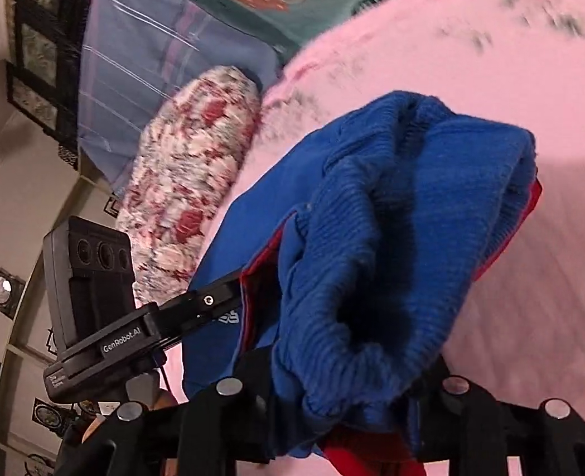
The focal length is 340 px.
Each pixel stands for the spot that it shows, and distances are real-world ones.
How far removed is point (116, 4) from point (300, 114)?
694mm

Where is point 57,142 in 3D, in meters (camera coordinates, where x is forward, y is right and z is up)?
(2.101, -1.837, 0.709)

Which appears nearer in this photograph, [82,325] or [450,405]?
[450,405]

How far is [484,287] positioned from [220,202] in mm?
637

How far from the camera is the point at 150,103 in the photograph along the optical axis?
3.722 feet

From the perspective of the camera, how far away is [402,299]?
81 mm

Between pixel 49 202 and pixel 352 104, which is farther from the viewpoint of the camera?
pixel 49 202

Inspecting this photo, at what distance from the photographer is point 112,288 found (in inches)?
8.42

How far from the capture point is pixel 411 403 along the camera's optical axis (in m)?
0.07

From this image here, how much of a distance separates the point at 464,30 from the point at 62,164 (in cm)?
271.5

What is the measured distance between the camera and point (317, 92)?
0.59 meters

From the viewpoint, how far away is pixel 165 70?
0.92 meters

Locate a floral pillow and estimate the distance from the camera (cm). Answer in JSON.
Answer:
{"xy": [187, 183], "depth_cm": 71.8}

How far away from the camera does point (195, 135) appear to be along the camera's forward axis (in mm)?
760

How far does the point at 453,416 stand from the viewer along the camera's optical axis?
6.7cm

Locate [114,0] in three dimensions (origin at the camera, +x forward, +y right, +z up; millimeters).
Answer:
(700, -537, 655)

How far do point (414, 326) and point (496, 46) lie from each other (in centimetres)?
32.7

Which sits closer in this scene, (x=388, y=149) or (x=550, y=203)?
(x=388, y=149)
